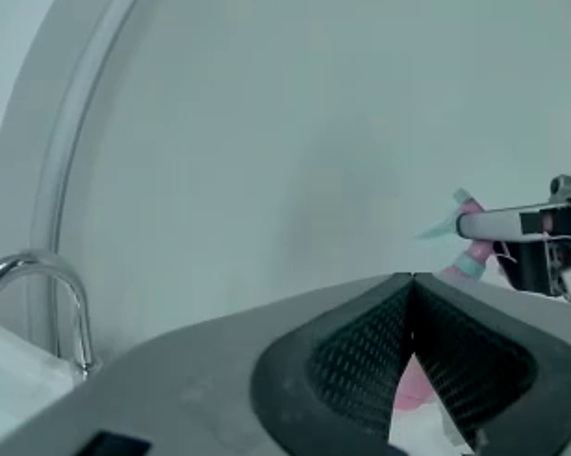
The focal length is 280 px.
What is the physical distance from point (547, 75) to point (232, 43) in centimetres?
92.1

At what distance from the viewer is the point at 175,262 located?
59.4cm

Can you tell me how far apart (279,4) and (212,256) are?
54.2 centimetres

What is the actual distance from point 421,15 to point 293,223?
23.31 inches

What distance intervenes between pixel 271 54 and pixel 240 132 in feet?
0.575

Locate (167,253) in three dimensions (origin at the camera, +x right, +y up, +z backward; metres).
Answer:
(-0.228, -0.054, -0.591)

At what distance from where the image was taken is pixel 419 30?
50.5cm

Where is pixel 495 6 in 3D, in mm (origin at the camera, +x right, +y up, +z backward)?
(573, 635, -476)

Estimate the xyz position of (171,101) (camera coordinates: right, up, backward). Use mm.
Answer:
(-240, 232, -544)

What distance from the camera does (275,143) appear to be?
0.557m

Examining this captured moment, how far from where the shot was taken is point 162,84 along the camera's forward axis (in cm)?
53.8

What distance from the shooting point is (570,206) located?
160 mm

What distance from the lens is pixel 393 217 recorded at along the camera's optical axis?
1.907ft

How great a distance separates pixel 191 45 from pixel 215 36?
0.174 ft

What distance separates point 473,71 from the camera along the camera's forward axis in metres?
0.517

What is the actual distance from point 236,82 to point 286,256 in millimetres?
360

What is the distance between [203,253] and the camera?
59.1 cm

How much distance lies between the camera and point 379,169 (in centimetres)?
56.4
